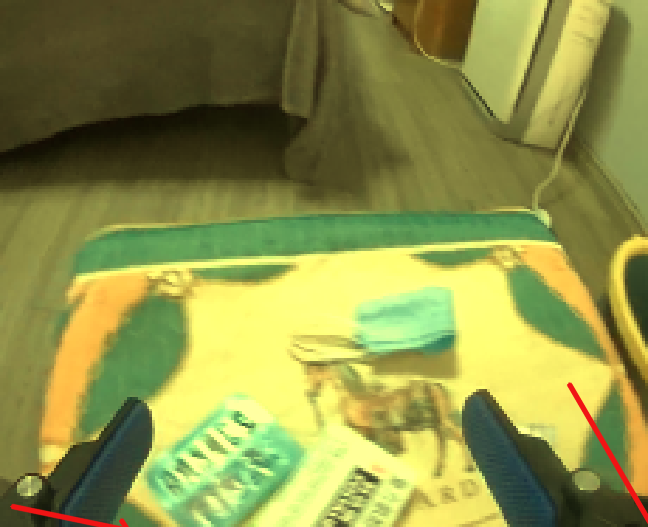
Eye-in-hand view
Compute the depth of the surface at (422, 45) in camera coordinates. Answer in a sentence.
The estimated depth of the surface at (422, 45) from the camera is 143.9 cm.
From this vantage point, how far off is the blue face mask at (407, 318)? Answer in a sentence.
The camera is separated from the blue face mask at (407, 318) by 30.2 cm.
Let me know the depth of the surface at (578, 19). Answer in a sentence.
Along the camera's viewing axis, the surface at (578, 19) is 73.8 cm out.
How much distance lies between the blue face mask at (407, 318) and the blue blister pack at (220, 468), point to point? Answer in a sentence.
Taking depth into account, the blue face mask at (407, 318) and the blue blister pack at (220, 468) are 17.5 cm apart.
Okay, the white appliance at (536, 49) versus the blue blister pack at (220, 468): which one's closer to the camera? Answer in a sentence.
Looking at the white appliance at (536, 49) and the blue blister pack at (220, 468), the camera sits closer to the blue blister pack.
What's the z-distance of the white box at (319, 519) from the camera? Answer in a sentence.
The white box at (319, 519) has a depth from the camera of 20.6 cm.
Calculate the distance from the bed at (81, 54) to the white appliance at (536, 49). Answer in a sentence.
The bed at (81, 54) and the white appliance at (536, 49) are 105.9 cm apart.
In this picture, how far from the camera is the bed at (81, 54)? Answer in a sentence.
The depth of the bed at (81, 54) is 60.8 cm.
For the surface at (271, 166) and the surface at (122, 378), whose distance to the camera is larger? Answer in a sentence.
Comparing the surface at (122, 378) and the surface at (271, 166), the more distant object is the surface at (271, 166).
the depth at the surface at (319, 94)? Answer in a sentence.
The depth at the surface at (319, 94) is 70.6 cm.
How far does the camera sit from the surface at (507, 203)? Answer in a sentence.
In camera coordinates, the surface at (507, 203) has a depth of 84.3 cm.
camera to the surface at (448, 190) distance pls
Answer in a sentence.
Looking through the camera, the surface at (448, 190) is about 84.1 cm away.
